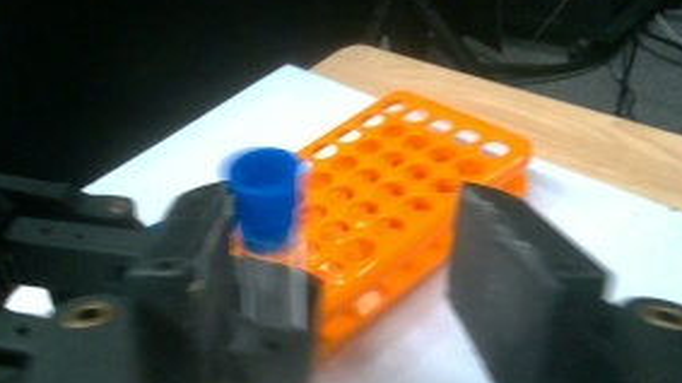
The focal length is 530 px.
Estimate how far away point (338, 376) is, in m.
0.292
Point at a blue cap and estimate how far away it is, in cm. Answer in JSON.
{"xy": [263, 167], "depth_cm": 11.5}
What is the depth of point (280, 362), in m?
0.128
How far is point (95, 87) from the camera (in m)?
1.037
